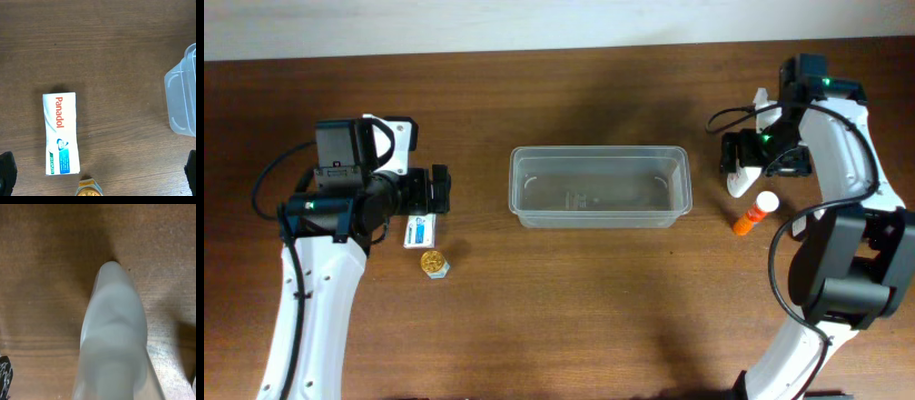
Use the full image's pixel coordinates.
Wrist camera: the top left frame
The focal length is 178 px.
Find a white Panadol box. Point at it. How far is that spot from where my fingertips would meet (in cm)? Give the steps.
Where the fingertips would meet: pixel (101, 161), depth ≈ 9.5 cm
White Panadol box: pixel (60, 133), depth ≈ 26.2 cm
Ahead = object depth - fingertip depth = 26.2 - 9.5 = 16.7 cm
Right of the fingertips ≈ -6.1 cm
Down from the fingertips ≈ 1.8 cm
Straight-line distance = √(ahead² + right² + down²) = √(16.7² + (-6.1)² + 1.8²) = 17.9 cm
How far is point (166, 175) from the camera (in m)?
0.298
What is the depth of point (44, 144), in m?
0.289
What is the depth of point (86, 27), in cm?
33.0
